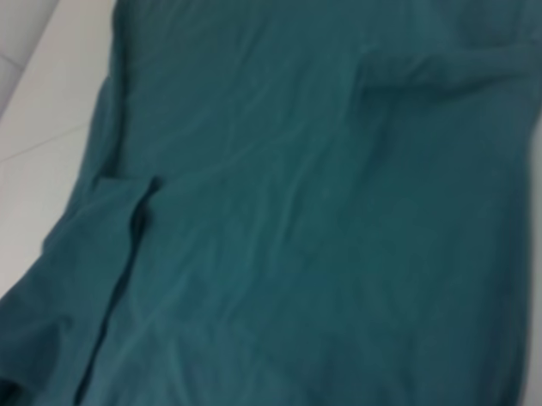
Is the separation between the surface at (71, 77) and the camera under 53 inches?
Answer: Yes
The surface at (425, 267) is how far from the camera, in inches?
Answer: Looks like 9.6 inches.
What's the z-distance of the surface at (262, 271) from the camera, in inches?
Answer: The camera is 12.3 inches from the surface at (262, 271).
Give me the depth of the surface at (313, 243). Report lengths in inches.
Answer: Roughly 11.7 inches from the viewpoint.
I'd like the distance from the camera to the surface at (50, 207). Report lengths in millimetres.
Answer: It's 579 millimetres away.
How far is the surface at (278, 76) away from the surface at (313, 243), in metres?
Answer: I get 0.165 metres.
